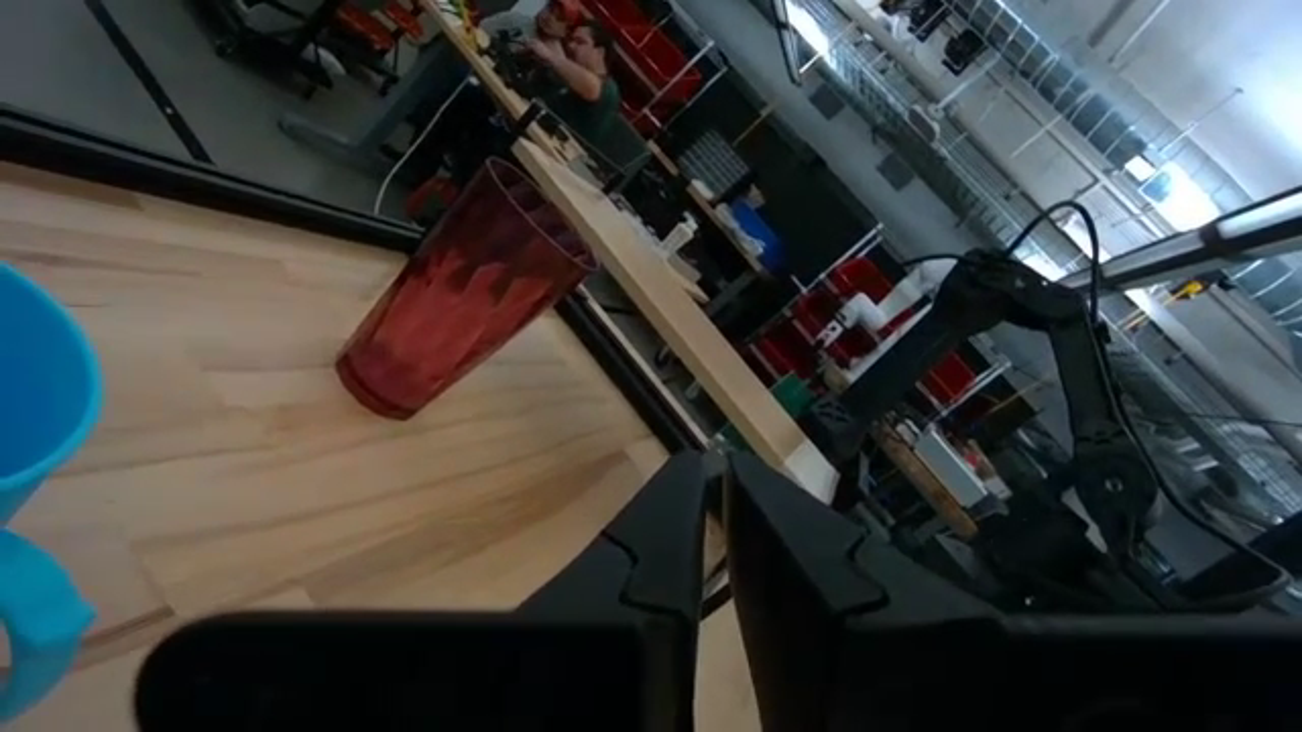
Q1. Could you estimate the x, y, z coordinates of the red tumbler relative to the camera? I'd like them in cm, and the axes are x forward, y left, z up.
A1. (37.0, 8.7, 6.1)

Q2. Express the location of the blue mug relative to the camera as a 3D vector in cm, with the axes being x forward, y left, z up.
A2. (17.0, 15.7, -0.4)

